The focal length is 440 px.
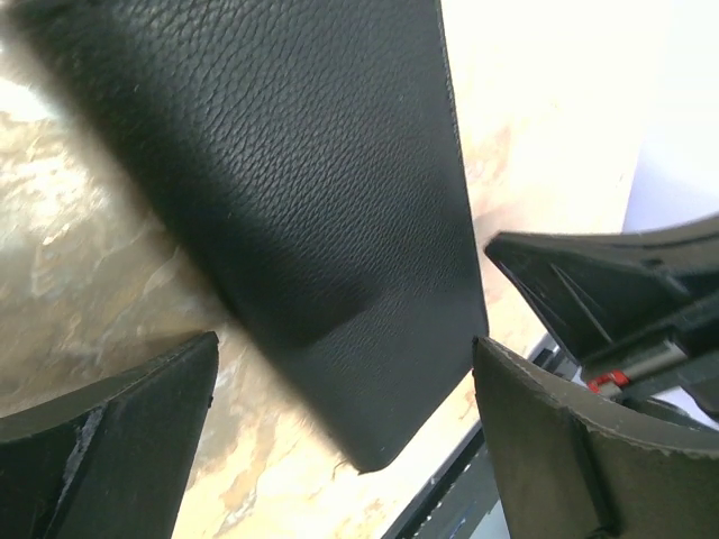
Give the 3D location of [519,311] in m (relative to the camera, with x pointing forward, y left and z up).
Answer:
(0.372, -0.130, -0.033)

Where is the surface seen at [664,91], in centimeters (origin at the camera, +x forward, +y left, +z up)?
(50.6, -34.8, 21.2)

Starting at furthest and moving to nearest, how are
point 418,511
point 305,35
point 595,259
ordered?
1. point 418,511
2. point 595,259
3. point 305,35

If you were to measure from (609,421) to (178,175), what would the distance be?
113 millimetres

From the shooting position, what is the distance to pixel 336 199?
155 mm

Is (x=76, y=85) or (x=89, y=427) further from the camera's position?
(x=76, y=85)

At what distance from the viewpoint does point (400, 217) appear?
182 millimetres

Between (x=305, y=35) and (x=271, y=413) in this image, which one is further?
(x=271, y=413)

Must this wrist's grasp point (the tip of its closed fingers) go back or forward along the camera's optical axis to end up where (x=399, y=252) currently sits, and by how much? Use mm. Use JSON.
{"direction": "forward", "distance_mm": 41}

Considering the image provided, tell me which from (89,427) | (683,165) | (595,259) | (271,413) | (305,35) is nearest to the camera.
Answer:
(89,427)

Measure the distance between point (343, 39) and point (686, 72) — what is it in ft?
1.734

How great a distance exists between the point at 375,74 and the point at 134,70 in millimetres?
78

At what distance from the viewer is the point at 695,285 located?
187 millimetres

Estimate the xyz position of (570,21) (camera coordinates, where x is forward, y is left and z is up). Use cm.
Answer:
(28.0, -13.1, 16.2)

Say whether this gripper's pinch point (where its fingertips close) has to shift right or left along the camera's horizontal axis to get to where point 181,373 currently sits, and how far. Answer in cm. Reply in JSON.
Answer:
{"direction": "left", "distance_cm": 4.2}

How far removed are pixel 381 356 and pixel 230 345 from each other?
0.241 feet

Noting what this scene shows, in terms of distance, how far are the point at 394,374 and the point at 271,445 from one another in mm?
67

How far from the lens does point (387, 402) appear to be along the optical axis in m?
0.222

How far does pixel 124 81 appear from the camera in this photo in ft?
0.325

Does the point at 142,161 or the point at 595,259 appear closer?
the point at 142,161

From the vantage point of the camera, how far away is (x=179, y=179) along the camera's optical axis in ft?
0.380

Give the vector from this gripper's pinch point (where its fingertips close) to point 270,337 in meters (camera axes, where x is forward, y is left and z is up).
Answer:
(0.009, 0.027, 0.001)

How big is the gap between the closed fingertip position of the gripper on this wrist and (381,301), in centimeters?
4.7

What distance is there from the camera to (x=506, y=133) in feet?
0.856

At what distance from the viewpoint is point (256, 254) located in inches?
5.43

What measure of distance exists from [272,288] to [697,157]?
586 mm

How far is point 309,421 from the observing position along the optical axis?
205mm
